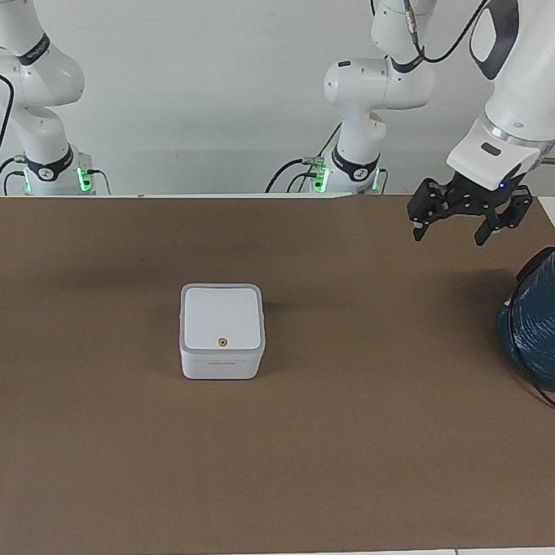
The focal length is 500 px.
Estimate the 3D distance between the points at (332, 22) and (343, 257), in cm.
85.6
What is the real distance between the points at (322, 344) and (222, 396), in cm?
23.2
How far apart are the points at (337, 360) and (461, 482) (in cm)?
29.2
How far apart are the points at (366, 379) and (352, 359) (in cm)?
4.7
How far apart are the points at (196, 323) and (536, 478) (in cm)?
64.5
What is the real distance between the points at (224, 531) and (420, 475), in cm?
35.0
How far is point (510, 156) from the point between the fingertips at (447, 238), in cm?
20.9
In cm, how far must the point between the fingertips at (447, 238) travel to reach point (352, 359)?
32.8
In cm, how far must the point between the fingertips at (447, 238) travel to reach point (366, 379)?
33.1
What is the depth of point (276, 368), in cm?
96.9
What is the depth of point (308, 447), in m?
0.88
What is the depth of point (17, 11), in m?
0.97
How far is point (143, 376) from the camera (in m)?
0.95
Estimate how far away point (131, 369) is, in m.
0.96
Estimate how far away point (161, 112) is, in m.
1.77
